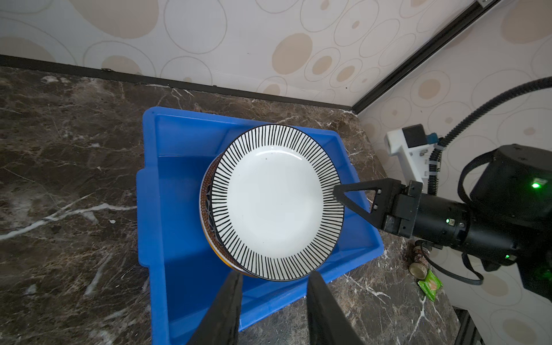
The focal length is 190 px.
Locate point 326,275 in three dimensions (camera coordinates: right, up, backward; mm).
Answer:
(72, -131, -264)

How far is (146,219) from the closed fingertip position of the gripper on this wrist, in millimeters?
152

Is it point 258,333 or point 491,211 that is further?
point 258,333

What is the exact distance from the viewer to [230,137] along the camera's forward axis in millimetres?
313

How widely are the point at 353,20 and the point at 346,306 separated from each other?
0.577 m

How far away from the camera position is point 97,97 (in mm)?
295

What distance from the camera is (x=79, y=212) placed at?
0.772 feet

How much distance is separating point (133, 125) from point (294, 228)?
29.4cm

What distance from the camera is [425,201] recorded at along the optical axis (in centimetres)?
24.6

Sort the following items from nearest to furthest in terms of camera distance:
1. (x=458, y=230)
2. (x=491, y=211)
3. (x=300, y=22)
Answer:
(x=491, y=211) < (x=458, y=230) < (x=300, y=22)

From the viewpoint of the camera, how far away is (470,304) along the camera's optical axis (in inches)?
23.60

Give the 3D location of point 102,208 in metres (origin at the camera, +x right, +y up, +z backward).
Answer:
(-0.220, -0.043, -0.248)

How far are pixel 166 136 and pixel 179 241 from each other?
0.139 meters

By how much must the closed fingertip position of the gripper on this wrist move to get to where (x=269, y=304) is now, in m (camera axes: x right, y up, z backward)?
(-0.003, -0.084, -0.118)

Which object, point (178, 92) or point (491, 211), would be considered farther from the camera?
point (178, 92)

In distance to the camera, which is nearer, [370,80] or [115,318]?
[115,318]

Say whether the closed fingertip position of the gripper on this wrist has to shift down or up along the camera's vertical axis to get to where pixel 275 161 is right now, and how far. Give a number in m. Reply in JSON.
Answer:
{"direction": "up", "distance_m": 0.067}

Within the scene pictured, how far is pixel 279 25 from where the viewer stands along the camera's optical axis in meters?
0.393

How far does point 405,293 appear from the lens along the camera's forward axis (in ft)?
1.594

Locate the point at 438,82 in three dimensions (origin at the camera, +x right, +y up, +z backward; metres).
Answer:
(0.517, 0.265, -0.605)

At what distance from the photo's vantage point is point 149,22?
30.8 cm

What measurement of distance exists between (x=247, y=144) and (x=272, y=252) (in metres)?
0.145

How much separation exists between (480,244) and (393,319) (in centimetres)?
31.3

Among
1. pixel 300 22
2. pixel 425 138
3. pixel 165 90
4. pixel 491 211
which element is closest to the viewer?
pixel 491 211

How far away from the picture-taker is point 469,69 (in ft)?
1.808

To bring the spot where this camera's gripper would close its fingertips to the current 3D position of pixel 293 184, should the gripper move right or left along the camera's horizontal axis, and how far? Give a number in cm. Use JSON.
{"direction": "right", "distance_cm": 3.1}

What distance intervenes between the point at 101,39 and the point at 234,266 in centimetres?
38.2
